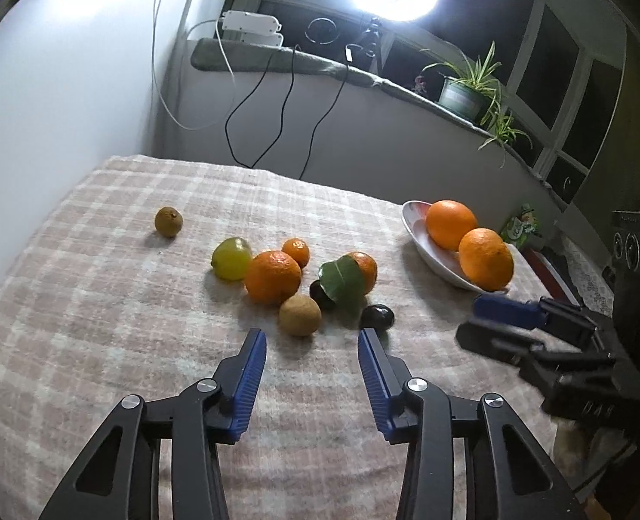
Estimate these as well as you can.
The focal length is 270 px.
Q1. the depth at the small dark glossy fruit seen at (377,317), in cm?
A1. 19.2 centimetres.

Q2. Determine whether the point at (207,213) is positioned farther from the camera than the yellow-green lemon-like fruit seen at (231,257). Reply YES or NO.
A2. YES.

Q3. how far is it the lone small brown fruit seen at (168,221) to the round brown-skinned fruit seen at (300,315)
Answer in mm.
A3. 138 millimetres.

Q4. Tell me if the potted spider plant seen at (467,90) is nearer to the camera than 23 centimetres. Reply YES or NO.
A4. NO.

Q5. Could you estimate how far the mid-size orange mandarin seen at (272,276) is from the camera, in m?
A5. 0.174 metres.

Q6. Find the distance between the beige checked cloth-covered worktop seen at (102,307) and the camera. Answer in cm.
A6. 13.4 centimetres.

